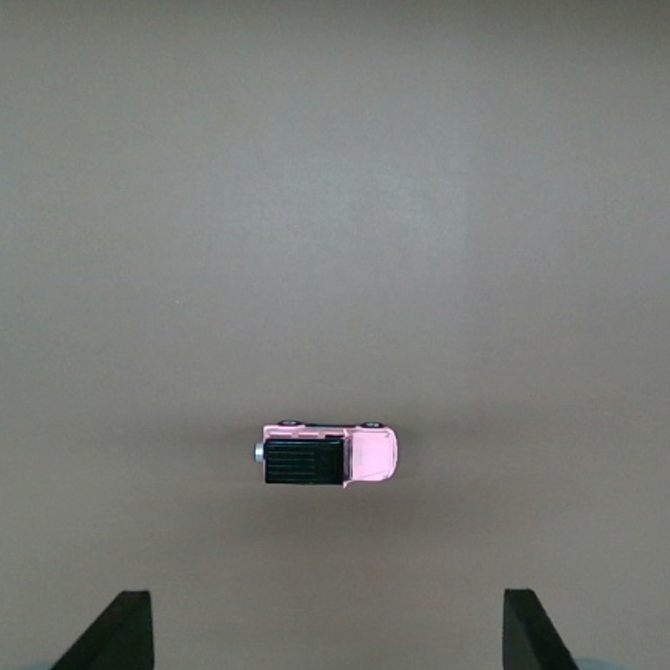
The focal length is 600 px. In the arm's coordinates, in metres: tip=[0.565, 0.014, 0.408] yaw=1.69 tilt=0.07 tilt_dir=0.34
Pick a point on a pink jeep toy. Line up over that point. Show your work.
Pink jeep toy: at (327, 456)
Where the gripper would land: (349, 371)
Error right in the picture ~ -0.020 m
Error up in the picture ~ -0.069 m
Picture right, in the arm's axes = (cos(yaw), sin(yaw)) = (cos(1.69), sin(1.69)) = (-0.119, 0.993)
Picture up, in the arm's axes = (-sin(yaw), cos(yaw)) = (-0.993, -0.119)
Move = error right * picture right + error up * picture up = -0.020 * (-0.119, 0.993) + (-0.069) * (-0.993, -0.119) = (0.071, -0.012) m
Goal = tip + move = (0.565, 0.014) + (0.071, -0.012) = (0.636, 0.002) m
Distance to move = sqrt(0.071**2 + (-0.012)**2) = 0.072 m
Lined up before the move (within 0.02 m)? 0.072 >= 0.02, so no
